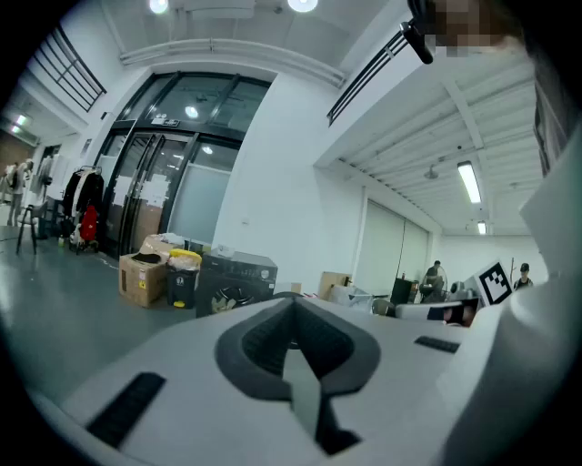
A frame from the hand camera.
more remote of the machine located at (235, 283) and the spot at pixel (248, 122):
the spot at pixel (248, 122)
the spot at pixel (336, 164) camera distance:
2.17 m
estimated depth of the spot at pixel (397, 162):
1.74 m
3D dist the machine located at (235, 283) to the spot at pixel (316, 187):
1.81 m
